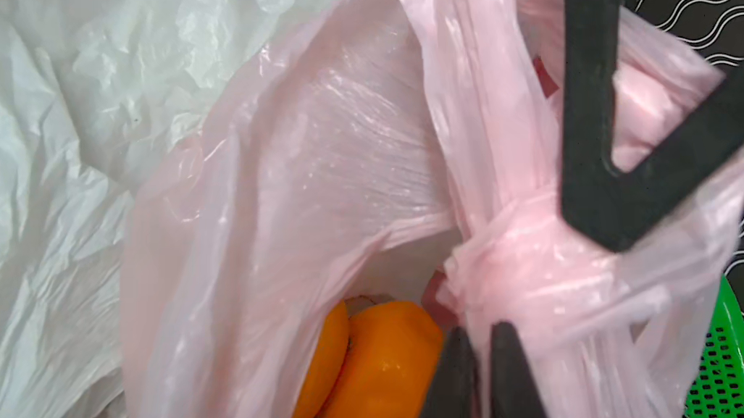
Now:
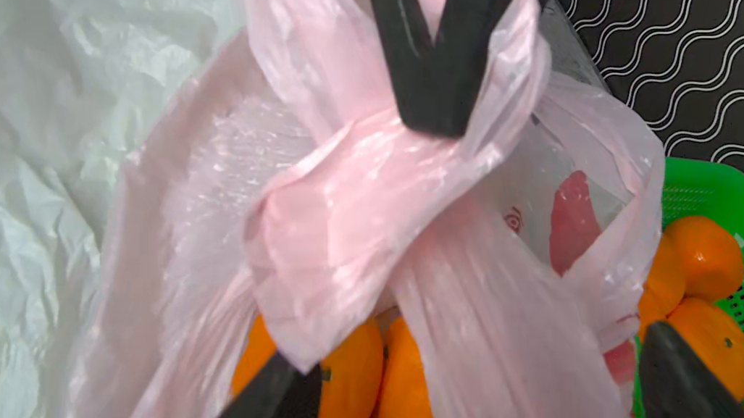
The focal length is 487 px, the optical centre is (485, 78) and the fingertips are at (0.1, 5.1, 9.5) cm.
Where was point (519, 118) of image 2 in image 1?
[707, 278]
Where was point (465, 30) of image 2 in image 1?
[679, 177]
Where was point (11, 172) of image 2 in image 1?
[2, 45]
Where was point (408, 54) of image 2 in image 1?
[597, 165]
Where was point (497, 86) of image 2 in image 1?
[690, 237]
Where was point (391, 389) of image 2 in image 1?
[350, 388]
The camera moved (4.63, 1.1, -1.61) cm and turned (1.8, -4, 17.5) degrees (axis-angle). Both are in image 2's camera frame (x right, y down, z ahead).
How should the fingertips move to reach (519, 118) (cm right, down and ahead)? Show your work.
In image 1: (707, 278)
Lens distortion: small
With the camera's turn undone = (707, 278) rotated by (-1.8, 4, -17.5) degrees = (808, 219)
Parallax in x = 808 - 519 = 289 px
Pixels from centre = 808 - 485 = 323 px
Depth = (focal length * move right - pixels from centre * move ahead) / parallax = (487 * 4.63 - 323 * (-1.61)) / 289 = (2254.81 - (-520.03)) / 289 = 2774.84 / 289 = 9.6 cm
Right of the camera = (x - centre x) * depth / focal length = (519 - 485) * 9.6 / 487 = 0.7 cm
Down from the camera = (y - centre y) * depth / focal length = (118 - 78) * 9.6 / 487 = 0.8 cm
From the fingertips = (right, down, depth) - fingertips = (0.7, 0.8, 9.6) - (0.1, 5.1, 9.5) = (0.6, -4.3, 0.1) cm
Between the fingers? no
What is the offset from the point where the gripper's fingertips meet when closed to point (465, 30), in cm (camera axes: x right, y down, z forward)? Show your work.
In image 1: (679, 177)
Lens distortion: small
With the camera's turn undone = (679, 177) rotated by (-1.8, 4, -17.5) degrees = (744, 126)
Parallax in x = 744 - 465 = 279 px
Pixels from centre = 744 - 485 = 259 px
Depth = (focal length * move right - pixels from centre * move ahead) / parallax = (487 * 4.63 - 259 * (-1.61)) / 279 = (2254.81 - (-416.99)) / 279 = 2671.8 / 279 = 9.6 cm
Right of the camera = (x - centre x) * depth / focal length = (465 - 485) * 9.6 / 487 = -0.4 cm
Down from the camera = (y - centre y) * depth / focal length = (30 - 78) * 9.6 / 487 = -0.9 cm
From the fingertips = (right, down, depth) - fingertips = (-0.4, -0.9, 9.6) - (0.1, 5.1, 9.5) = (-0.5, -6.0, 0.1) cm
Between the fingers? no
